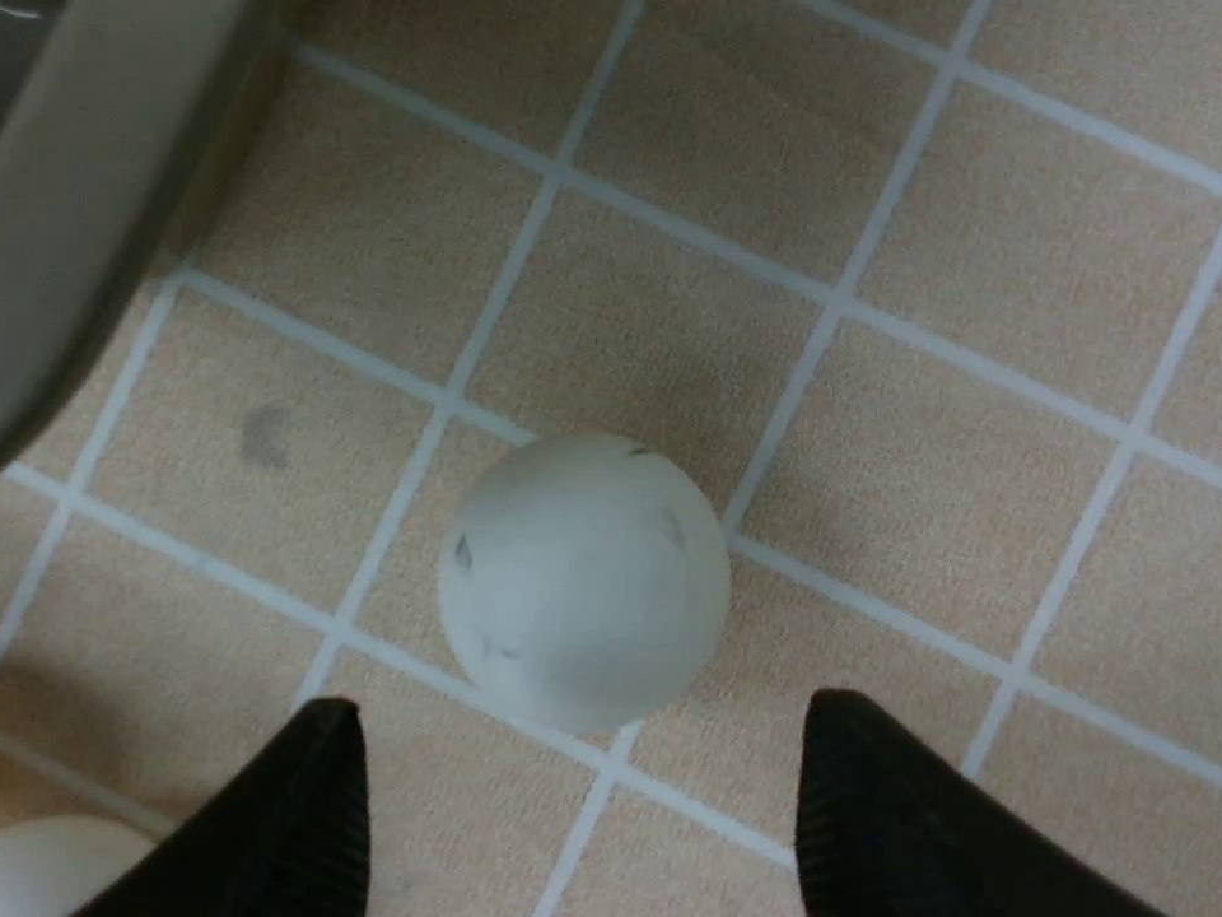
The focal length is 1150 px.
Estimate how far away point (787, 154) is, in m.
0.179
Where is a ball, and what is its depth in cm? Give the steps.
Pixel: (586, 562)
Edges: (583, 433), (583, 731)
Apparent size = 731 - 433 = 298 px
Physical size ≈ 3.9 cm
Depth = focal length * physical size / apparent size = 1150 * 3.9 / 298 = 15.1 cm
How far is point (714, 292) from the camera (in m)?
0.179
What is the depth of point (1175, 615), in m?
0.174
